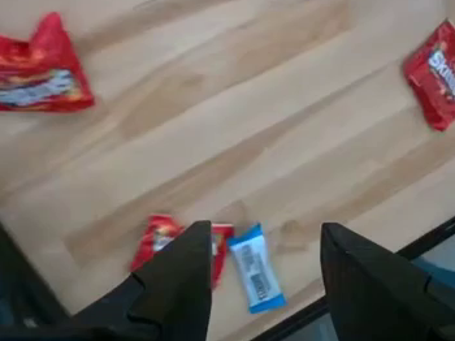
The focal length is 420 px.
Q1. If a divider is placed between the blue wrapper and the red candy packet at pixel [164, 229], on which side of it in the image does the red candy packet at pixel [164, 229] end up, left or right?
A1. left

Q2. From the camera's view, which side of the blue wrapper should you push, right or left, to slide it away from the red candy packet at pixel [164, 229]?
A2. left

